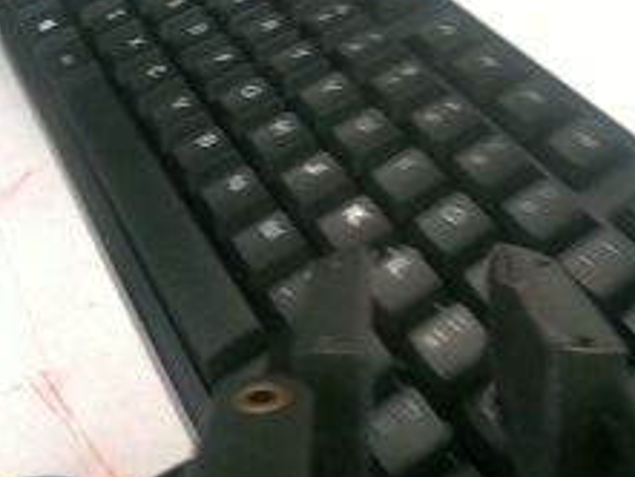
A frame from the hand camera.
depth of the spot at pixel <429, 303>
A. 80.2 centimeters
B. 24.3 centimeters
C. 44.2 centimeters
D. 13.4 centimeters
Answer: D
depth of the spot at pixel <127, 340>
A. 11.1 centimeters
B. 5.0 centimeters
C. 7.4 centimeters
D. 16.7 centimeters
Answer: D
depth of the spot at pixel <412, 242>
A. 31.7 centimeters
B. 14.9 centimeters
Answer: B
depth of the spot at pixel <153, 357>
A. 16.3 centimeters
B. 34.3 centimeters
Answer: A
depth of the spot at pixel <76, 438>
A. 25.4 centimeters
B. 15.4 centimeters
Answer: B
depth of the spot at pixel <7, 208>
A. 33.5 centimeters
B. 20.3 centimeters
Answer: B
